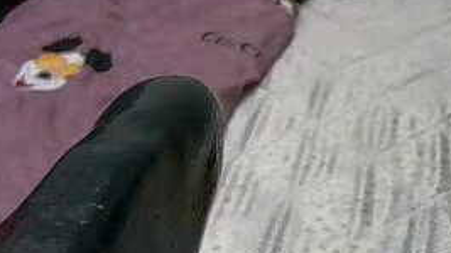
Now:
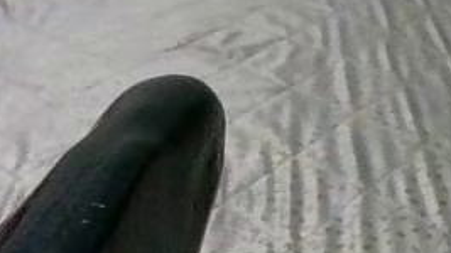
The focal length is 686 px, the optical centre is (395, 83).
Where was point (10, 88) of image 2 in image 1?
[394, 53]
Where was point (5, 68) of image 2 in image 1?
[382, 36]
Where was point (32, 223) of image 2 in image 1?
on the gripper
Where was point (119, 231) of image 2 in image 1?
on the gripper
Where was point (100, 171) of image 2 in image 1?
on the gripper
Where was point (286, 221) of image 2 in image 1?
out of view
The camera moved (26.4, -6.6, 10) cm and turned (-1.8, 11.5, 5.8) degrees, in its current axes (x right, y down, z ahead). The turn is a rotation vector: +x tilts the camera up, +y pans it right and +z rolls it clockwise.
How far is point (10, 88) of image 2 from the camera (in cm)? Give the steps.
Match in image 1: (394, 53)
Lens distortion: small
Without the rotation = (394, 53) rotated by (1.8, -11.5, -5.8) degrees = (250, 38)
Disparity in x = 250 - 10 = 240 px
Pixels from centre = 250 - 395 = -145 px
Depth = (focal length * move right - pixels from centre * move ahead) / disparity = (686 * 26.4 - (-145) * 10) / 240 = (18110.4 - (-1450)) / 240 = 19560.4 / 240 = 81.5 cm
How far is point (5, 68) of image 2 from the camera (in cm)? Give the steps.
Match in image 1: (382, 36)
Lens distortion: small
Without the rotation = (382, 36) rotated by (1.8, -11.5, -5.8) degrees = (236, 22)
Disparity in x = 236 - 5 = 231 px
Pixels from centre = 236 - 395 = -159 px
Depth = (focal length * move right - pixels from centre * move ahead) / disparity = (686 * 26.4 - (-159) * 10) / 231 = (18110.4 - (-1590)) / 231 = 19700.4 / 231 = 85.3 cm
